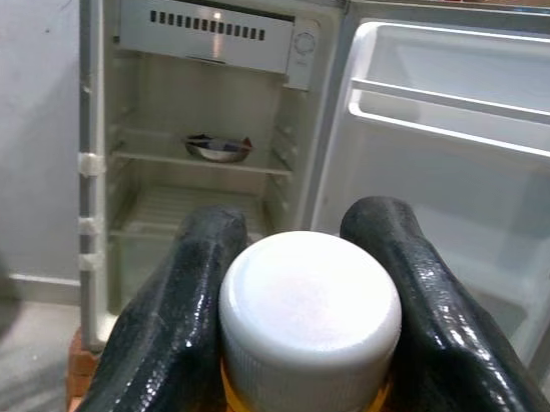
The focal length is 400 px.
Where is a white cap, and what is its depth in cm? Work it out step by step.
Position in the image: (309, 328)
Edge pixels: (221, 333), (400, 333)
Size in pixels = 400 − 221 = 179 px
Real size ≈ 2.8 cm
Distance = focal length × real size / size in pixels = 400 × 2.8 / 179 = 6.3 cm
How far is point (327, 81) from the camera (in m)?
0.738
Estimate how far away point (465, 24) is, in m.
0.586
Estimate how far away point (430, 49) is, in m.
0.610
